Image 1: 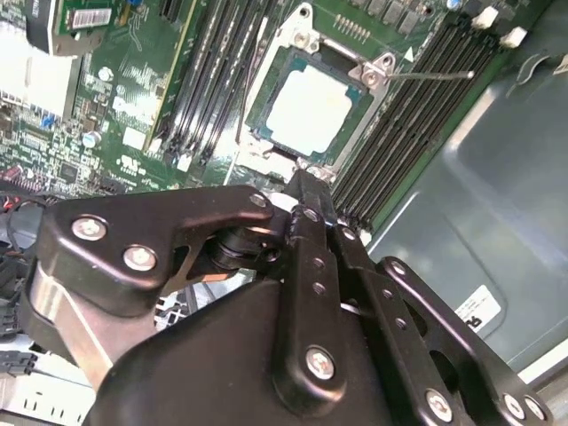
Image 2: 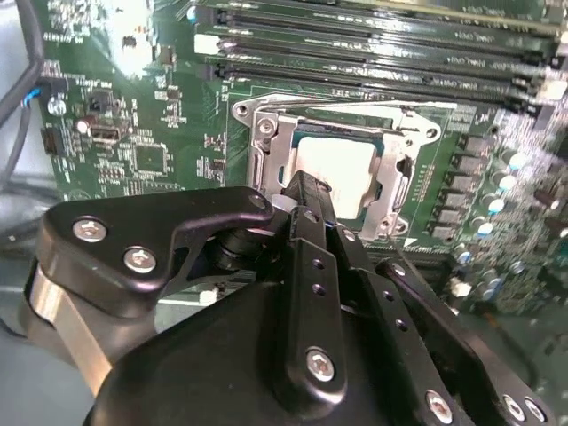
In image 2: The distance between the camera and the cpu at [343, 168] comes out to 18 cm.
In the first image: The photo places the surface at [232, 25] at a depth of 20 cm.
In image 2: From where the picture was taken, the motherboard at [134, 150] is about 18 cm away.
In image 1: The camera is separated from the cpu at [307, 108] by 22 cm.
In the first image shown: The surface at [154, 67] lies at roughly 21 cm from the camera.
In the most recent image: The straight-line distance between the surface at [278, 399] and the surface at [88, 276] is 4 cm.
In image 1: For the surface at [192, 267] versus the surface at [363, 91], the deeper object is the surface at [363, 91].
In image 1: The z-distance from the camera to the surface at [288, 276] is 8 cm.
